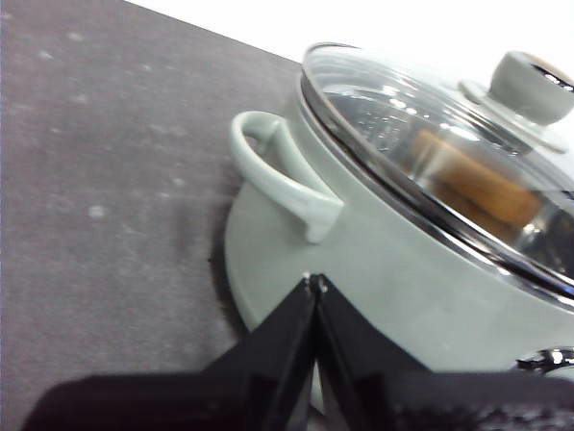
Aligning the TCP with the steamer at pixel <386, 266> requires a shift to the right.
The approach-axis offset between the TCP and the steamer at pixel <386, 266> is 44 millimeters.
